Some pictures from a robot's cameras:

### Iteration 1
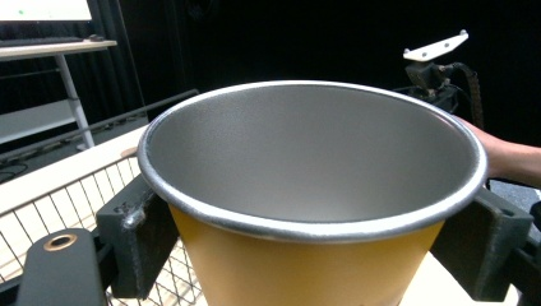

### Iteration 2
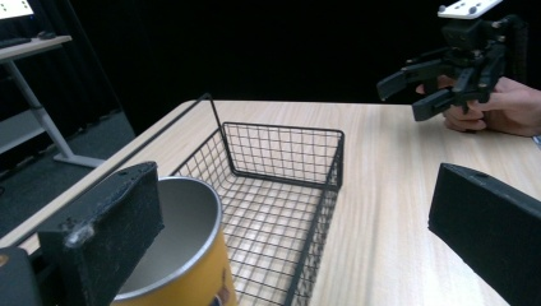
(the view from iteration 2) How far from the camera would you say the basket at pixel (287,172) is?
36.5 cm
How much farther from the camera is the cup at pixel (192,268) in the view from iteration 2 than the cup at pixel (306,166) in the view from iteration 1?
3.2 cm
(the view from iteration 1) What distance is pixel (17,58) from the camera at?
124.5 cm
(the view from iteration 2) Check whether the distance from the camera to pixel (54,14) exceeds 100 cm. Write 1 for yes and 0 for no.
1
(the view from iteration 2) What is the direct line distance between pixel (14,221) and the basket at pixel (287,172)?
171.4 cm
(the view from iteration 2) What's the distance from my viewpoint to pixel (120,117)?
233.4 cm
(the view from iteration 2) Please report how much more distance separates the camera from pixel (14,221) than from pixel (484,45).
109.1 cm
